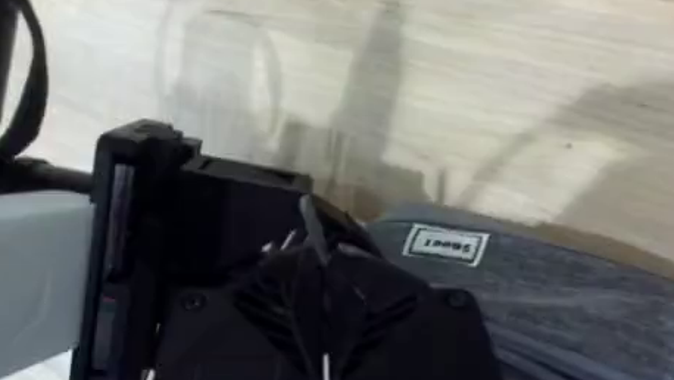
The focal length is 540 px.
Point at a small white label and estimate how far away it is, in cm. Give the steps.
Location: (434, 242)
Edge pixels: (406, 239), (483, 250)
Apparent span = √((483 - 406)² + (250 - 239)²) = 78 px
Real span ≈ 3.6 cm
Depth = focal length · real span / apparent span = 540 · 3.6 / 78 = 24.9 cm
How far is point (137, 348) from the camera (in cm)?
19.8
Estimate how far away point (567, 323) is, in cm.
22.4
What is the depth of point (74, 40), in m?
0.418
